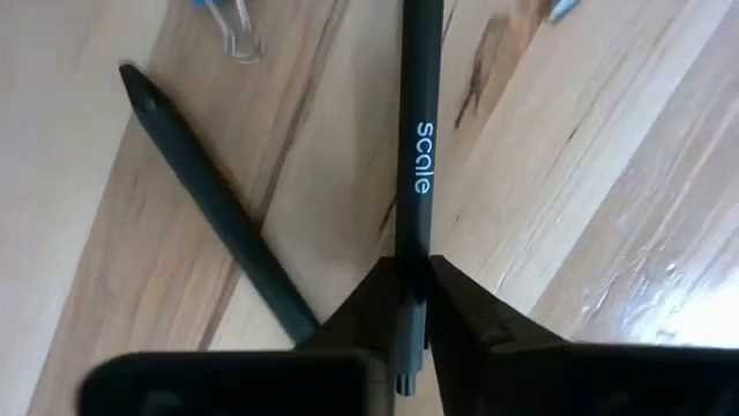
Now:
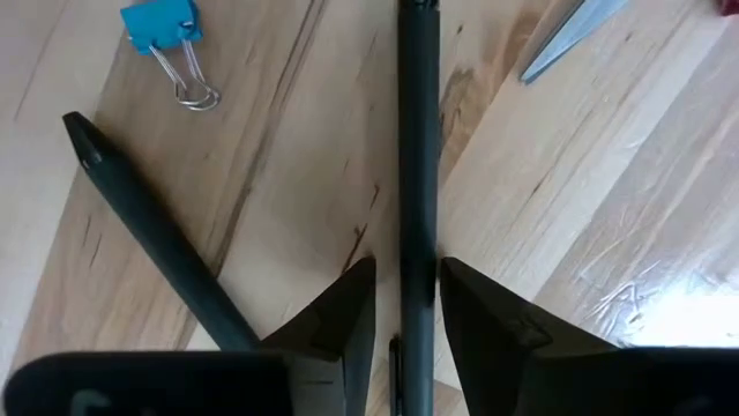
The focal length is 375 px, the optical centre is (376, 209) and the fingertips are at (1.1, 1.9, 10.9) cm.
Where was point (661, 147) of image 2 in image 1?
[693, 91]
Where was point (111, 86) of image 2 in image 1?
[164, 37]
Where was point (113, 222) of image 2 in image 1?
[163, 172]
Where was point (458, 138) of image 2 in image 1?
[494, 86]
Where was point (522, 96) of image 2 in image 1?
[555, 40]
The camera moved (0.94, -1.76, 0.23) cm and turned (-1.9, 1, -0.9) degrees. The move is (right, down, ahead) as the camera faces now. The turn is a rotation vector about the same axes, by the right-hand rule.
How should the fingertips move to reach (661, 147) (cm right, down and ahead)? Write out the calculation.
Same point in image 1: (693, 91)
Lens distortion: small
Corrected for the turn = (693, 91) rotated by (1.9, -1, 0.9) degrees = (687, 84)
Disparity in y = 84 - 147 = -63 px
Pixels from centre = 84 - 209 = -125 px
Depth = (focal length * move down - pixels from centre * move ahead) / disparity = (375 * (-1.76) - (-125) * 0.23) / (-63) = (-660 - (-28.75)) / (-63) = -631.25 / (-63) = 10.0 cm
Right of the camera = (x - centre x) * depth / focal length = (661 - 376) * 10.0 / 375 = 7.6 cm
Down from the camera = (y - centre y) * depth / focal length = (147 - 209) * 10.0 / 375 = -1.7 cm
Offset = (right, down, depth) - fingertips = (7.6, -1.7, 10.0) - (1.1, 1.9, 10.9) = (6.5, -3.6, -0.9) cm
Between the fingers? no
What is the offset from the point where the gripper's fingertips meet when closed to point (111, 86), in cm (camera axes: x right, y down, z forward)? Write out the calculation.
Same point in image 1: (164, 37)
Lens distortion: small
Corrected for the turn = (164, 37) rotated by (1.9, -1, 0.9) degrees = (155, 16)
Disparity in y = 16 - 86 = -70 px
Pixels from centre = 16 - 209 = -193 px
Depth = (focal length * move down - pixels from centre * move ahead) / disparity = (375 * (-1.76) - (-193) * 0.23) / (-70) = (-660 - (-44.39)) / (-70) = -615.61 / (-70) = 8.8 cm
Right of the camera = (x - centre x) * depth / focal length = (111 - 376) * 8.8 / 375 = -6.2 cm
Down from the camera = (y - centre y) * depth / focal length = (86 - 209) * 8.8 / 375 = -2.9 cm
Offset = (right, down, depth) - fingertips = (-6.2, -2.9, 8.8) - (1.1, 1.9, 10.9) = (-7.3, -4.8, -2.1) cm
Between the fingers? no
